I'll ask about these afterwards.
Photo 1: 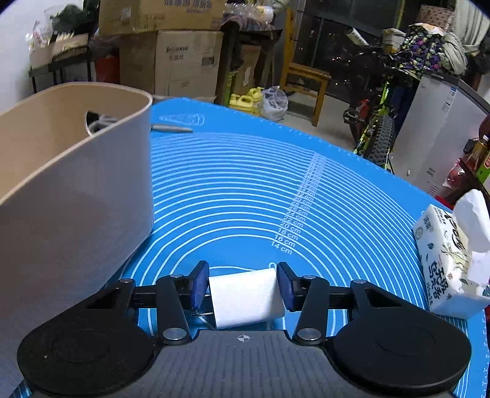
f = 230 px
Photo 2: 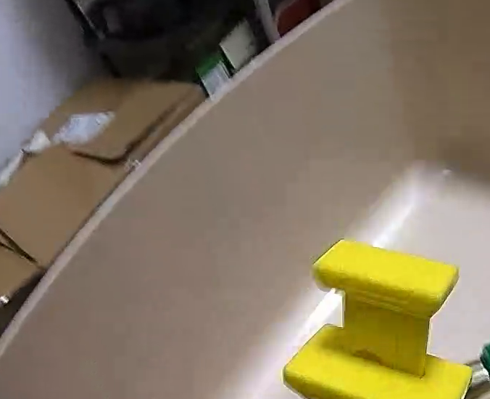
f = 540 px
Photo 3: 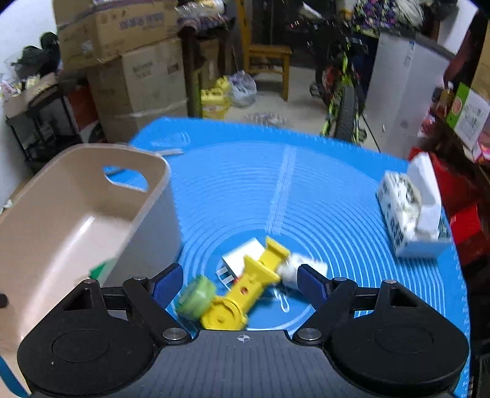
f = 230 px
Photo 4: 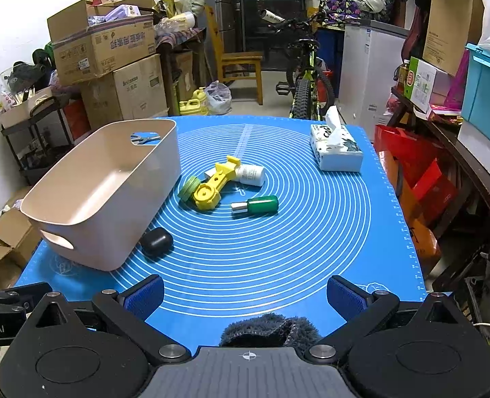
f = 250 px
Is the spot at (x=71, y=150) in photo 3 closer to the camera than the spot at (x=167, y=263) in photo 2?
No.
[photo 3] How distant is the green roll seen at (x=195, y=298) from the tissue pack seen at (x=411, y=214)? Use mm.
288 mm.
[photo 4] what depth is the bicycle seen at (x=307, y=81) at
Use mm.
971 mm.
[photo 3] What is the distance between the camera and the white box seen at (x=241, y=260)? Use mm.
243 mm.
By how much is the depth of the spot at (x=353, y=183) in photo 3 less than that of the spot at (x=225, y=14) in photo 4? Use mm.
1777 mm.
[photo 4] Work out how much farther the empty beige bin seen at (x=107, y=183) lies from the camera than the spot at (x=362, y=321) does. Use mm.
440 mm.
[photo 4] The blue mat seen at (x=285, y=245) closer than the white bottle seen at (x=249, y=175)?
Yes.
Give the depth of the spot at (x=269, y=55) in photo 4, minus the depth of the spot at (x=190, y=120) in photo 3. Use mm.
2391 mm.
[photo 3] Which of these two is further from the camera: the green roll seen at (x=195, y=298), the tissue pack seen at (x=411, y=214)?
The tissue pack.
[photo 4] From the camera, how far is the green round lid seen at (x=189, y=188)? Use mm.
422 mm.
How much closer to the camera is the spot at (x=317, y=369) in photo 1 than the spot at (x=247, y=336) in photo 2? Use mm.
193 mm.
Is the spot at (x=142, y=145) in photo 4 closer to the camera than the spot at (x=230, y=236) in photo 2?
No.
